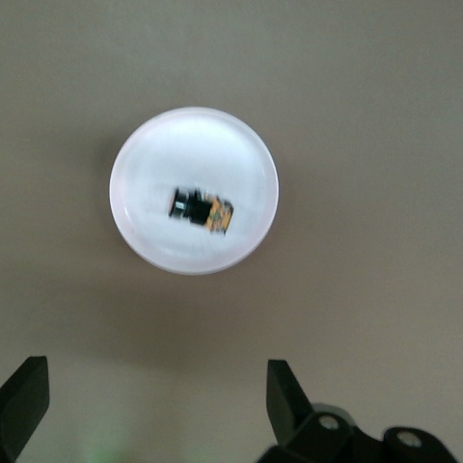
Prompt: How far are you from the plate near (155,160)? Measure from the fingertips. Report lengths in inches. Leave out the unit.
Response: 11.0

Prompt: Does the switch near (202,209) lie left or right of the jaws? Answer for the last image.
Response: right

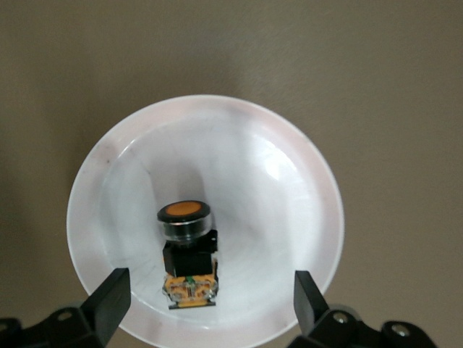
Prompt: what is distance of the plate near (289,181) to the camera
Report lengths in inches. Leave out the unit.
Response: 7.6

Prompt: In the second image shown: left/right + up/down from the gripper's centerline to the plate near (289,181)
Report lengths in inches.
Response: right: 2.0 / up: 2.0

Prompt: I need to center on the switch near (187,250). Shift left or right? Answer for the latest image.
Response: left

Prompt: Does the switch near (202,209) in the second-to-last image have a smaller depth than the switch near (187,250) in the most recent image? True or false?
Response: false

